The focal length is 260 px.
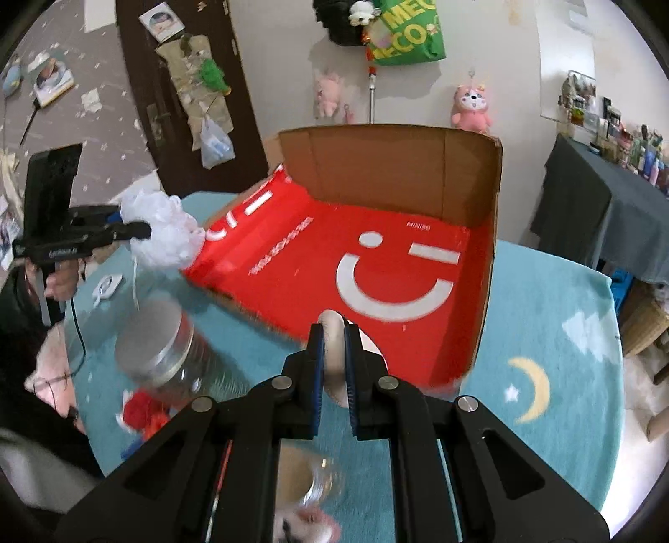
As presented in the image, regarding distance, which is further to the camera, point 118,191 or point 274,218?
point 118,191

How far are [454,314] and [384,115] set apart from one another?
1.25m

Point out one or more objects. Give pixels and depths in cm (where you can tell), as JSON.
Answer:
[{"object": "red mesh pouf", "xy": [139, 411]}, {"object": "silver lid", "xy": [159, 355], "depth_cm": 10.4}, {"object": "soft plush toy", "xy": [332, 329], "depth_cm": 11.7}]

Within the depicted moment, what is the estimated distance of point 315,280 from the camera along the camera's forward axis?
305mm

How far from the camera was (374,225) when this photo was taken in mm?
371

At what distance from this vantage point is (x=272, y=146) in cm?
40.8

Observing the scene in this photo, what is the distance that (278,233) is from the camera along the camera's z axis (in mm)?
400

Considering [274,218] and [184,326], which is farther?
[274,218]

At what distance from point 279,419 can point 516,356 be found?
230mm

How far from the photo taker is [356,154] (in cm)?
35.9

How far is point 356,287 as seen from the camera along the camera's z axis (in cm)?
28.5

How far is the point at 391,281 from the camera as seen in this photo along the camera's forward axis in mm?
285

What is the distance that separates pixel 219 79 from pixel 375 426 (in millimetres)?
1726

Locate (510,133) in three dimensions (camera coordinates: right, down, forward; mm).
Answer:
(812, -607, 854)

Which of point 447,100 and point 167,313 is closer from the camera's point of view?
point 167,313

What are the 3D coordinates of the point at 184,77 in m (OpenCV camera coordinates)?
(-0.851, -1.089, 1.001)

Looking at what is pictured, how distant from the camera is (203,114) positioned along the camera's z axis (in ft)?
3.92

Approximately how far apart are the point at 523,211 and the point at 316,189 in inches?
46.79
